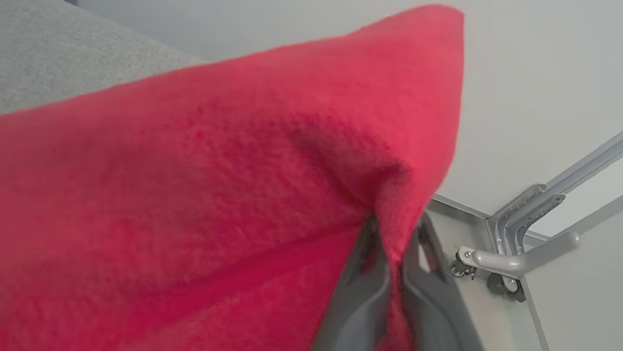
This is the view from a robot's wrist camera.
### Judging from the image, how far is the surface at column 505, row 171 from the surface at column 607, row 137? Roughly is fine. Reply in plain English.
A string stretched from the surface at column 505, row 171 to the surface at column 607, row 137 would measure 205 mm.

### Would you say the surface at column 505, row 171 or the surface at column 603, row 74 is farther from the camera? Reply in plain English.
Measured from the camera, the farther of the surface at column 505, row 171 and the surface at column 603, row 74 is the surface at column 505, row 171.

### Depth of the surface at column 566, row 108 from the viewer? Roughly is fine. Reply in plain English.
Measured from the camera, the surface at column 566, row 108 is 657 mm away.

### Please tell me the depth of the surface at column 598, row 39 as seen from the camera. Roughly is fine. Reply in plain English.
The surface at column 598, row 39 lies at roughly 563 mm from the camera.

### Can you tell if the surface at column 575, row 87 is more than 1000 mm away from the camera? (Y/N)
N

### Which sits in front relative to the camera, the surface at column 607, row 137 or the surface at column 483, row 15? Reply in plain English.
Measured from the camera, the closer of the surface at column 607, row 137 and the surface at column 483, row 15 is the surface at column 483, row 15.

